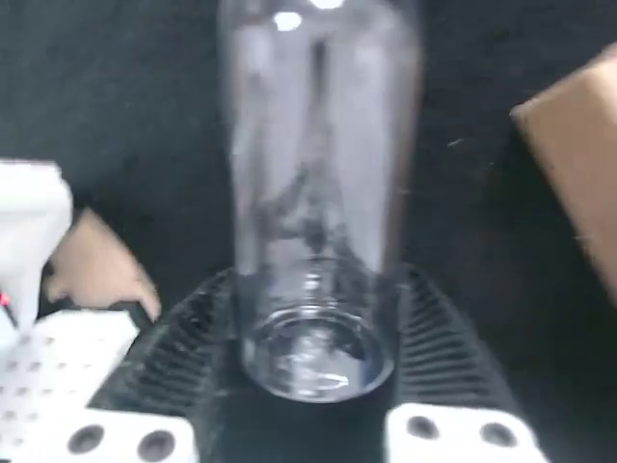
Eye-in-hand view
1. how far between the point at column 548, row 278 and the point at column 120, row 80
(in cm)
17.1 cm
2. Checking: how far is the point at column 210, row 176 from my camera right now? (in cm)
16.2 cm
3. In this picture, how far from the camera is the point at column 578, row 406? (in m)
0.159 m
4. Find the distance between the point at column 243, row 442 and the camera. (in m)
0.168 m
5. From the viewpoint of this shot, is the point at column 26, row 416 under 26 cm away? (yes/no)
Yes
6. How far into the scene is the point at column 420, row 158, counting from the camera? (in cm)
15.7 cm
